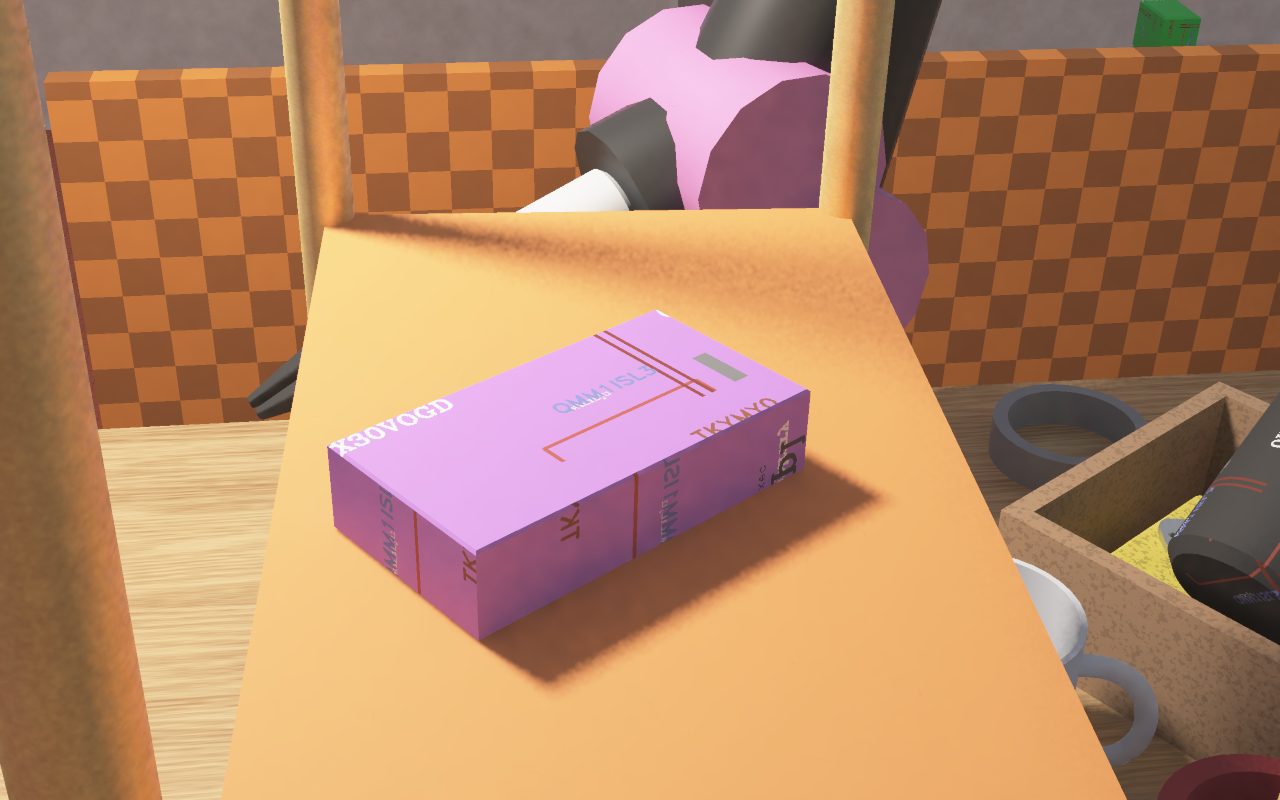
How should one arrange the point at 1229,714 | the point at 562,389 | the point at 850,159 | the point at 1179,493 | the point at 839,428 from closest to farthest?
the point at 562,389 < the point at 839,428 < the point at 850,159 < the point at 1229,714 < the point at 1179,493

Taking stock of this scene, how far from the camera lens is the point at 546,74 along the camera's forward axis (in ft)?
3.492

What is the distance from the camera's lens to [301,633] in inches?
15.60

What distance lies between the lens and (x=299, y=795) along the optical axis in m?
0.350

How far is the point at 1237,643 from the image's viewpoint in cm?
72.5

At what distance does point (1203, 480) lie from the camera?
93.6cm

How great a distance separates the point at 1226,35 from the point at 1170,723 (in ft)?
11.106

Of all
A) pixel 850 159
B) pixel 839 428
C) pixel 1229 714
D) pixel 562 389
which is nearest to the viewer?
pixel 562 389

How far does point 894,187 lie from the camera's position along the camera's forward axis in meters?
1.142

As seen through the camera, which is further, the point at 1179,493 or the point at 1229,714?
the point at 1179,493

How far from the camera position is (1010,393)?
100.6cm

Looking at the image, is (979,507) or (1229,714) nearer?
(979,507)

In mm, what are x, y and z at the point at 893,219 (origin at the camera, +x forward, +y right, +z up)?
(816, 128, 91)

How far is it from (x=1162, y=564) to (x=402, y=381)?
18.19 inches

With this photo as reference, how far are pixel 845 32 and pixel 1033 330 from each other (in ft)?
2.245

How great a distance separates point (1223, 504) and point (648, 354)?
381 millimetres

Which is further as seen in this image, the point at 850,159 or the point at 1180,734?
the point at 1180,734

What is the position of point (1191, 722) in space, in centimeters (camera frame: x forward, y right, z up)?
(76.0, 25.8, -15.1)

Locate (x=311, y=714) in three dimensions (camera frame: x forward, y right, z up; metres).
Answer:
(0.372, -0.075, -0.072)

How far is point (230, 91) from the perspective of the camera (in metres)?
1.041

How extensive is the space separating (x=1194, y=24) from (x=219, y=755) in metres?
2.796

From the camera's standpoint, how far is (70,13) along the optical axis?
3.163 m

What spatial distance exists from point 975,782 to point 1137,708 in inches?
14.98
